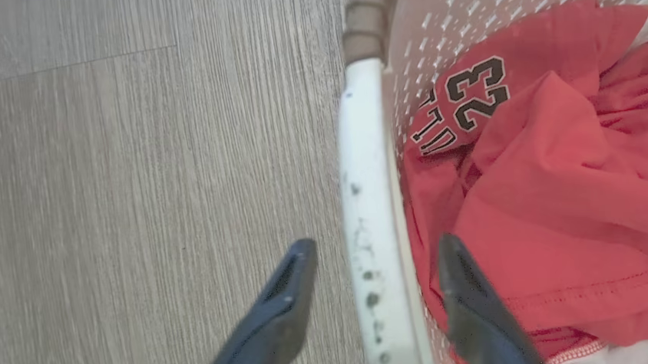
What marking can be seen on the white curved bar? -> It has a scattering of dark spots and smudges on it.
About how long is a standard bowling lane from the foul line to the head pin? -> About 18 metres (60 feet)
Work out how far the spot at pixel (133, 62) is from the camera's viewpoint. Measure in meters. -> 0.281 m.
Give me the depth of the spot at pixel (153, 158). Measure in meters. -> 0.271 m.
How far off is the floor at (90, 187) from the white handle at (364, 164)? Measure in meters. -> 0.247 m.
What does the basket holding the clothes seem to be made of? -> It seems to be made of plastic.
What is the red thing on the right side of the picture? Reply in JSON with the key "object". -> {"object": "red clothing"}
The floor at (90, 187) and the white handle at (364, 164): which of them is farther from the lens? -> The floor.
